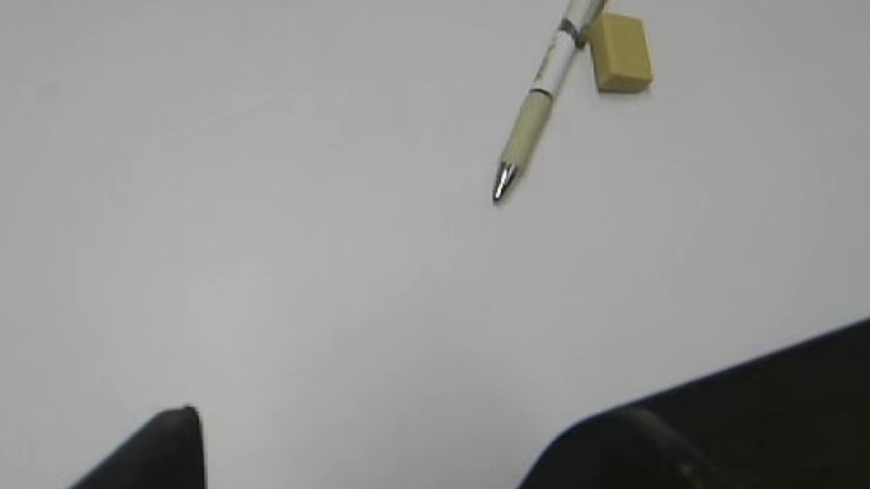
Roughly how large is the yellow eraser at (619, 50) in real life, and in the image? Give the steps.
Actual size ≈ 3.5 cm
Edges: (613, 14), (626, 92)
Size in the image = sqrt((626 - 613)^2 + (92 - 14)^2) = 79 px
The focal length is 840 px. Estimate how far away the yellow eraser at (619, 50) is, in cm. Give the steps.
Distance = focal length * actual size / size in the image = 840 * 3.5 / 79 = 37.2 cm
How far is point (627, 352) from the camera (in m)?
0.329
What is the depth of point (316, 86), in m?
0.374
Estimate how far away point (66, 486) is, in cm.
30.7
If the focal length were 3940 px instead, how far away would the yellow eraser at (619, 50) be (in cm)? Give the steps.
Distance = focal length * actual size / size in the image = 3940 * 3.5 / 79 = 174.6 cm
